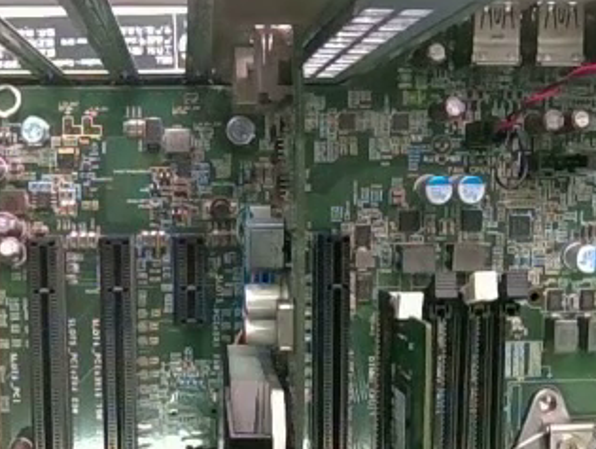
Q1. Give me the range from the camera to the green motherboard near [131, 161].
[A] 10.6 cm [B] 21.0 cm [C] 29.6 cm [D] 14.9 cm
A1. [B]

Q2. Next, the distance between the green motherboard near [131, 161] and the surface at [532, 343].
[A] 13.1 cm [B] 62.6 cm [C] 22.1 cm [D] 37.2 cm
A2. [A]

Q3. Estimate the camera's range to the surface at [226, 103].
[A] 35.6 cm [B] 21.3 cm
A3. [B]

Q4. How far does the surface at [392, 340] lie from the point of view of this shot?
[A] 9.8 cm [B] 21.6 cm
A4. [B]

